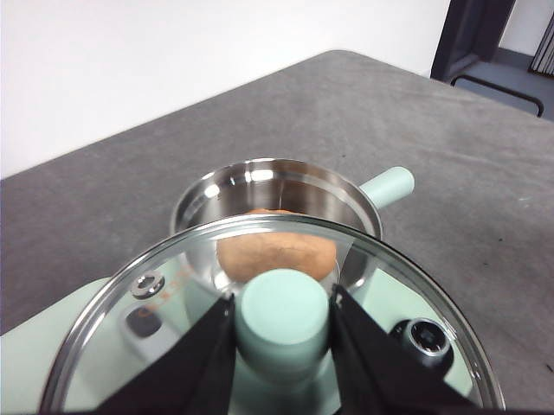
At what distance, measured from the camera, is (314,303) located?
10.9 cm

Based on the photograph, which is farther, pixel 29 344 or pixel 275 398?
pixel 29 344

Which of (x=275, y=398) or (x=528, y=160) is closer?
(x=275, y=398)

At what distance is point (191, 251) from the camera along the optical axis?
181 millimetres

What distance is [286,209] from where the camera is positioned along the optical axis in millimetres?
363

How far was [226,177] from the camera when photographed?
13.19 inches

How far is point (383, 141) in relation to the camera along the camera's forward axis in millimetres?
647

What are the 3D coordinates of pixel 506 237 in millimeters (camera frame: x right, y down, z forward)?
(279, 37, 494)

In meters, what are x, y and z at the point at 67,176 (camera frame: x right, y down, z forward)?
(-0.293, -0.043, 0.537)

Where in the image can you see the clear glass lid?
(156,346)

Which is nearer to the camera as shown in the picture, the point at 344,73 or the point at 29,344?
the point at 29,344

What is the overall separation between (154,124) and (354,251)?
21.59 inches

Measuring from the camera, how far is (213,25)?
665 millimetres

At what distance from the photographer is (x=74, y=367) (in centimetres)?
14.1

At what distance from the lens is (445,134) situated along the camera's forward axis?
67.0cm

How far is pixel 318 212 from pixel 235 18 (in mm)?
494

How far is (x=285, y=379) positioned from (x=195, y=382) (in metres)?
0.037

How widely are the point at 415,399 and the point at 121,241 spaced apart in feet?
1.443
